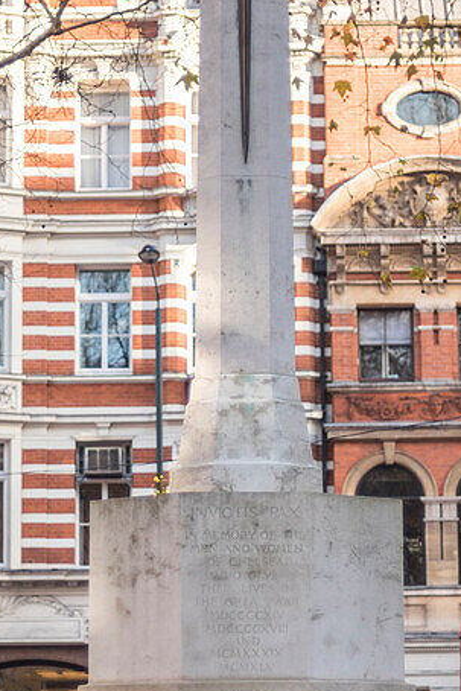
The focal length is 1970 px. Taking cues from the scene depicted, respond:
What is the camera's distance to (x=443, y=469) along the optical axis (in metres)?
38.2

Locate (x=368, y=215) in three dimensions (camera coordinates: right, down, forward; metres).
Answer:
(2.74, -2.57, 38.90)

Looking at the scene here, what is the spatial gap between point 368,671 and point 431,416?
85.8ft

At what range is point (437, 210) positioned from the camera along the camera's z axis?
39.5 metres

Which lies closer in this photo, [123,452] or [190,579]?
[190,579]

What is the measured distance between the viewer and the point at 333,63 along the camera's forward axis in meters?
40.1

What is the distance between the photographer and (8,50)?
38.2 m

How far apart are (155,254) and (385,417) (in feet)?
27.5

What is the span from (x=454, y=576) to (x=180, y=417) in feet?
19.9

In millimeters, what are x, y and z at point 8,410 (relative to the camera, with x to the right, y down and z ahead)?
(-4249, 1236, 37711)

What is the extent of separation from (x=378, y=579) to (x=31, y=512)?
25.8 m

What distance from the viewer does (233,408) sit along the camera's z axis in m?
12.8

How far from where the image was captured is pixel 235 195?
42.8 feet

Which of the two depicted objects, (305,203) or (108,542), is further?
(305,203)

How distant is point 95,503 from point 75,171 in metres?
27.3

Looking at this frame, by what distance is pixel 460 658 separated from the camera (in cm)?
3434

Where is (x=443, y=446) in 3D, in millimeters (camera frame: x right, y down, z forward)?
(4147, 1969, 38284)

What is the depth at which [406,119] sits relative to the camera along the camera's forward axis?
39812 mm

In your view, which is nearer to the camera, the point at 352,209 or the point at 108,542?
the point at 108,542

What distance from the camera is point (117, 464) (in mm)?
37508

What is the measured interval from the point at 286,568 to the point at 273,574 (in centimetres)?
9
